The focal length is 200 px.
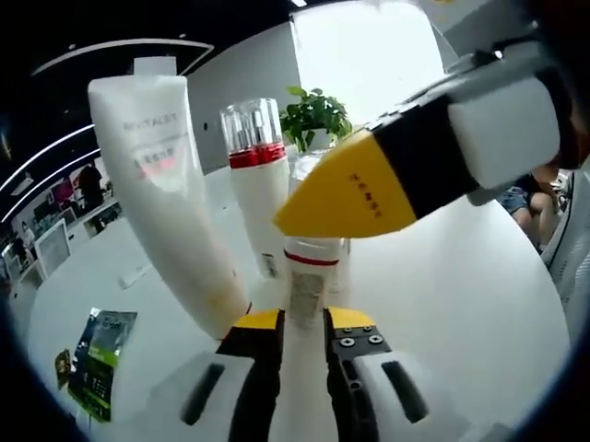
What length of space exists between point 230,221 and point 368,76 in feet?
7.757

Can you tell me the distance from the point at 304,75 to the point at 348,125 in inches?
71.12

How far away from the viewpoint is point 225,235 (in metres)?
0.297

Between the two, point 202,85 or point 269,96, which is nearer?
point 269,96

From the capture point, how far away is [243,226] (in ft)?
1.031

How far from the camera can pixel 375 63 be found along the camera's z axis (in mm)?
1576

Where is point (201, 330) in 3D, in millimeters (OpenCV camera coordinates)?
(-88, 99, 142)

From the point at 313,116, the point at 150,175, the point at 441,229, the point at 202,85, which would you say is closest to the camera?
the point at 150,175

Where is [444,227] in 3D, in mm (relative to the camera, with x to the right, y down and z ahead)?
(209, 9, 221)

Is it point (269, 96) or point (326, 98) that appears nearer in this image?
point (326, 98)

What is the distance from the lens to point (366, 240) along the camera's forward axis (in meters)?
0.231

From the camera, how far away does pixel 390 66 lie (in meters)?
1.521

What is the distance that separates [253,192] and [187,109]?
7.7 centimetres

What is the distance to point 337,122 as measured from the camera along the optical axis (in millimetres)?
794

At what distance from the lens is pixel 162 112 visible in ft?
0.210

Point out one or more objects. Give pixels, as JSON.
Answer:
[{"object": "white round table", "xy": [479, 285]}, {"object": "small clear bottle", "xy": [307, 276]}, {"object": "green packet", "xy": [99, 354]}]

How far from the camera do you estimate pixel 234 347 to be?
67 millimetres

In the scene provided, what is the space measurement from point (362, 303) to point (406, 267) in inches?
2.60
